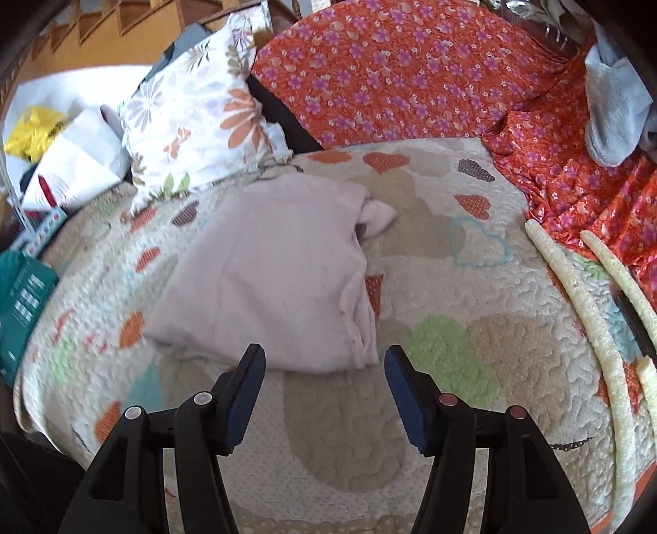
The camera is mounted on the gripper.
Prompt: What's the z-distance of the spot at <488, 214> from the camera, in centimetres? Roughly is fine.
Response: 29

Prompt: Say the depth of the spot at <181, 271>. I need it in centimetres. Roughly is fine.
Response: 23

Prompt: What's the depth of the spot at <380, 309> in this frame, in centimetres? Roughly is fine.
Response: 23

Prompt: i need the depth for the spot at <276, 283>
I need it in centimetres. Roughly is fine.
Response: 21

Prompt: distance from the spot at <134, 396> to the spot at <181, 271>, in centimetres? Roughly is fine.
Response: 15

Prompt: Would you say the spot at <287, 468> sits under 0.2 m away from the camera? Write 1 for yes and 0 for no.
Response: 1

